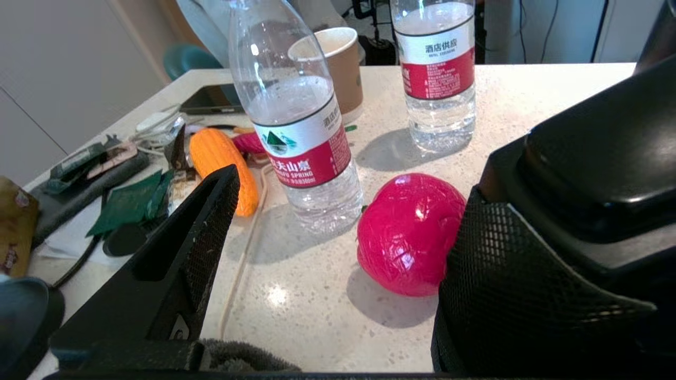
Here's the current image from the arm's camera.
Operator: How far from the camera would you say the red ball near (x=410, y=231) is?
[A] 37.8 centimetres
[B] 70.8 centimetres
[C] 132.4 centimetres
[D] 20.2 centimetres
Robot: [D] 20.2 centimetres
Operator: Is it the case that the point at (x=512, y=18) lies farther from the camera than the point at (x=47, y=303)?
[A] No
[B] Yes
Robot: [B] Yes
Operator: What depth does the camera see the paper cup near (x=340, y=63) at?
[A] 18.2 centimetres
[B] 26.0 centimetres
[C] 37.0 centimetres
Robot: [C] 37.0 centimetres
